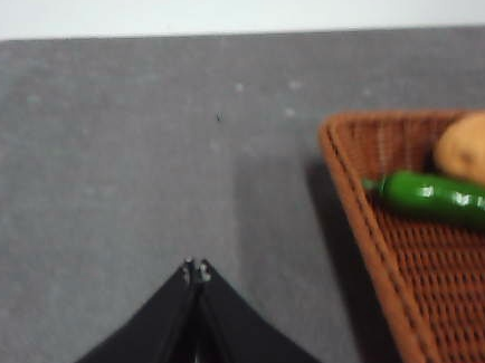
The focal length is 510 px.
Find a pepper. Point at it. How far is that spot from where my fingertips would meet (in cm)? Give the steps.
Where the fingertips would meet: at (195, 277), depth ≈ 13.3 cm
Pepper: at (417, 196), depth ≈ 35.4 cm
Ahead = object depth − fingertip depth = 35.4 − 13.3 = 22.1 cm
Right of the fingertips ≈ 15.4 cm
Down from the fingertips ≈ -1.2 cm
Distance = √(ahead² + right² + down²) = √(22.1² + 15.4² + (-1.2)²) = 27.0 cm
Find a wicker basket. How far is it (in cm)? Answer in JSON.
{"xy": [459, 292], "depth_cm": 31.2}
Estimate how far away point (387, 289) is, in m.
0.25
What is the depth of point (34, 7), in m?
0.73
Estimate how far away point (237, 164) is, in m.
0.46
